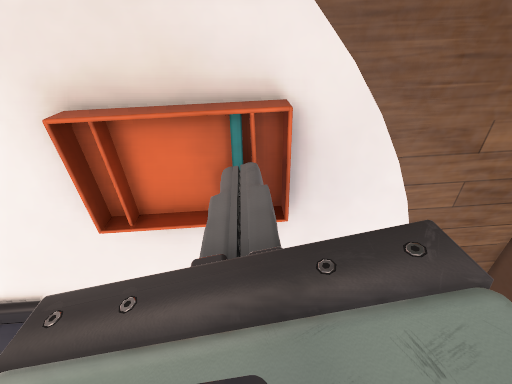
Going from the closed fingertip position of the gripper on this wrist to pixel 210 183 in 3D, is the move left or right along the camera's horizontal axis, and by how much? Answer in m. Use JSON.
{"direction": "left", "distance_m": 0.028}

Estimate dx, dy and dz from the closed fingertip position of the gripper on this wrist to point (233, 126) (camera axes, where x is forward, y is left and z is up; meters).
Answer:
(0.011, 0.007, 0.035)

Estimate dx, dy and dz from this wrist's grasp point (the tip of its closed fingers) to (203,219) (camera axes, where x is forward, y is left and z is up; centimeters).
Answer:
(4.6, 3.5, -3.1)

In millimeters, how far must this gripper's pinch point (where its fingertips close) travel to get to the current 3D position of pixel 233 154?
30

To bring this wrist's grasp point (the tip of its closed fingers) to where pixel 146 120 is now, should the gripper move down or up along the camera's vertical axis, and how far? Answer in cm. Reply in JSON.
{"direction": "up", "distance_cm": 4.0}

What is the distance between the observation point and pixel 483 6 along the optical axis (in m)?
0.76

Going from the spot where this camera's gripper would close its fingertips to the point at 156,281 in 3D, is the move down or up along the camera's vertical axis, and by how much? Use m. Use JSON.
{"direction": "down", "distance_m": 0.033}

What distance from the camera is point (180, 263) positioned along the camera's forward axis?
9.67 inches

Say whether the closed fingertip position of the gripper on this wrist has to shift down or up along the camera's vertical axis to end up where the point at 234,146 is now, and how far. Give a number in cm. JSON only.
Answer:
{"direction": "up", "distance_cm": 2.3}

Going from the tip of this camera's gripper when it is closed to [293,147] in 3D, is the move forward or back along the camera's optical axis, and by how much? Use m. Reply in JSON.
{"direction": "forward", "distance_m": 0.034}

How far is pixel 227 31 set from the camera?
144 mm

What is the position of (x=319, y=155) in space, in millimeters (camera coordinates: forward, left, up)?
(191, -49, 28)

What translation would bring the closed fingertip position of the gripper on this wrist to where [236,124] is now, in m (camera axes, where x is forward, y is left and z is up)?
(0.011, 0.005, 0.037)

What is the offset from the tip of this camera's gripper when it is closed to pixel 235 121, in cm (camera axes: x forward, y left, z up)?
(1.0, 0.6, 3.8)

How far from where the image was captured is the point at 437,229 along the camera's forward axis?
0.06m

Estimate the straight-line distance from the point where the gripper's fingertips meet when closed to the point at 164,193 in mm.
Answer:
81

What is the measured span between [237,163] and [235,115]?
0.04 metres

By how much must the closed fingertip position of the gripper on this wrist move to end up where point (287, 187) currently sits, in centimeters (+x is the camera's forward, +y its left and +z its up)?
(2.6, -3.1, -0.5)
